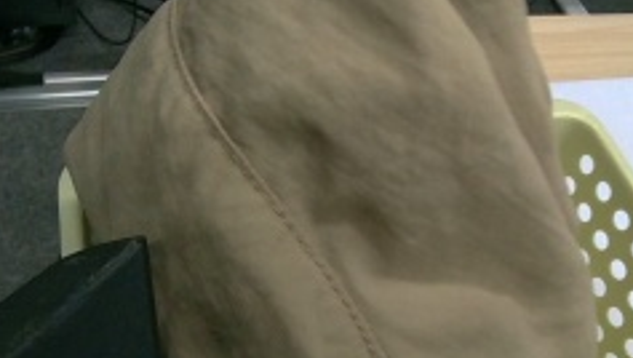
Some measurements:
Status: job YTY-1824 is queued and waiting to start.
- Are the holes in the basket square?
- No, they're rounded.
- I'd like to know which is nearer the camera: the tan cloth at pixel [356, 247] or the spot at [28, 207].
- The tan cloth at pixel [356, 247].
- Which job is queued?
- YTY-1824
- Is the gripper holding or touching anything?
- The dark gripper part at the lower left is right up against the brown fabric, but it's not clear whether it's gripping it.
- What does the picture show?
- A close view of brown fabric with a stitched seam, hanging over a yellow-green basket with holes, with a dark gripper part at the lower left.
